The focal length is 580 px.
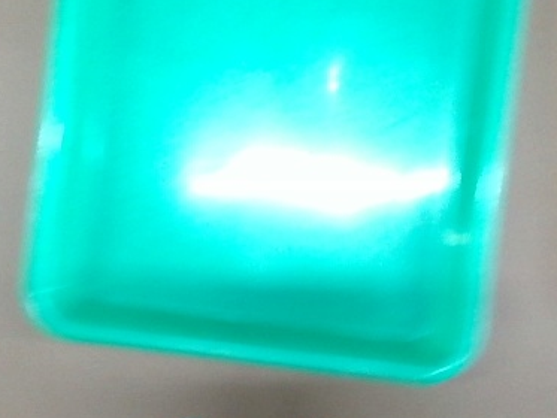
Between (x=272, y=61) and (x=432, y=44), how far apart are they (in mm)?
93

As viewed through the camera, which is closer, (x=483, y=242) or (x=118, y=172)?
(x=483, y=242)

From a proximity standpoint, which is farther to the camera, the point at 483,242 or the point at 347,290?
the point at 347,290

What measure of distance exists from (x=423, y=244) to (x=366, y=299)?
4.6cm

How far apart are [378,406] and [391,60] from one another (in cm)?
20.3

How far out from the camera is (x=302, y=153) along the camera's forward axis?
34.1 cm

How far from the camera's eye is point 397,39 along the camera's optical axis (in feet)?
1.11

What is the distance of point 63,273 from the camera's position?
1.103ft

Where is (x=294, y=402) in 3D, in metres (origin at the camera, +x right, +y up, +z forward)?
(0.010, -0.115, 0.335)

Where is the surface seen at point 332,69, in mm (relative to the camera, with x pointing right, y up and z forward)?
(32, 81, 342)

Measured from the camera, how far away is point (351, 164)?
1.111ft

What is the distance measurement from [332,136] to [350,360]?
12.9 cm

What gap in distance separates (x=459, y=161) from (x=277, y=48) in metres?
0.12

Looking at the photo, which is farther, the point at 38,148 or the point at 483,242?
the point at 38,148

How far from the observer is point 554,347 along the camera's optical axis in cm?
32.8

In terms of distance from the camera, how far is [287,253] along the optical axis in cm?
33.8

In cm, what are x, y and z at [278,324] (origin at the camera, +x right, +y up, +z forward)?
(0.0, -6.8, 33.5)

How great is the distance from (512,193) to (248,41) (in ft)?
0.58

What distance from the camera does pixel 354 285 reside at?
1.101 ft

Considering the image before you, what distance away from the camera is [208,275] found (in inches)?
13.38

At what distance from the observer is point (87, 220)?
1.128ft
